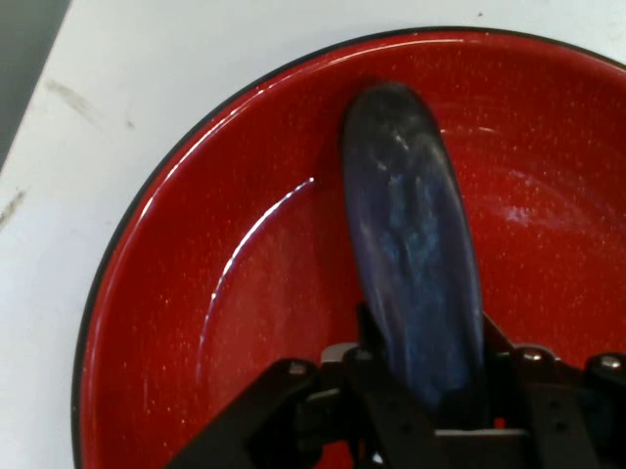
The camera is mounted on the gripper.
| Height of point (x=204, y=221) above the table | 15 mm. |
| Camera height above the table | 223 mm. |
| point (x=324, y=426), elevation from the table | 82 mm. |
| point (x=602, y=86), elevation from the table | 31 mm. |
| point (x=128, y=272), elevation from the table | 29 mm. |
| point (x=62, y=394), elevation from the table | 0 mm. |
